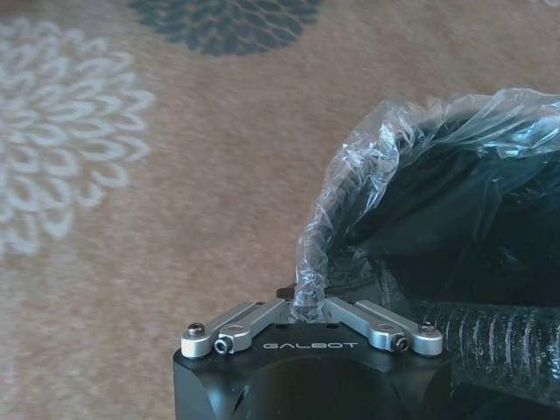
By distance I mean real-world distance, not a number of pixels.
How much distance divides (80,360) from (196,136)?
0.326 metres

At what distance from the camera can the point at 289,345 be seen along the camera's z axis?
129 millimetres

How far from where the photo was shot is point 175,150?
0.502 metres

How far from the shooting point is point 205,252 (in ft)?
1.451

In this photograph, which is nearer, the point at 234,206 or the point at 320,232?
the point at 320,232

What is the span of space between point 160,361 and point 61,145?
13.14 inches

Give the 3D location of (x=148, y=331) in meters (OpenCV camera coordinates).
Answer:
(-0.154, 0.135, 0.396)

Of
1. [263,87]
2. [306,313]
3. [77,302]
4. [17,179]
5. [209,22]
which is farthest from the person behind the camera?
[209,22]

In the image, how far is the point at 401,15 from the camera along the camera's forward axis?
27.01 inches

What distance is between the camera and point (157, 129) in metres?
0.514

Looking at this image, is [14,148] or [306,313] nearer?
[306,313]

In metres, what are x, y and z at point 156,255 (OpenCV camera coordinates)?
(-0.158, 0.052, 0.434)

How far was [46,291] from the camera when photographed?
402 mm

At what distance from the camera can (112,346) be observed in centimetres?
38.6

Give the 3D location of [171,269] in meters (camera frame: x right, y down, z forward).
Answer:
(-0.136, 0.068, 0.429)

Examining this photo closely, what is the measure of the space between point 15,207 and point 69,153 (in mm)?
99

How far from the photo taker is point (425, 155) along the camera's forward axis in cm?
19.2

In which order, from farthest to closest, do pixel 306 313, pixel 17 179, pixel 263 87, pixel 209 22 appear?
pixel 209 22, pixel 263 87, pixel 17 179, pixel 306 313

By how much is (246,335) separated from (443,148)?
0.476 ft

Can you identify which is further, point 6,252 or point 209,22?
point 209,22

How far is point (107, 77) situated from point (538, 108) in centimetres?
57.9

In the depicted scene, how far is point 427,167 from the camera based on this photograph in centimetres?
19.9

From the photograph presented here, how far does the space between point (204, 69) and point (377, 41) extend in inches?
12.93
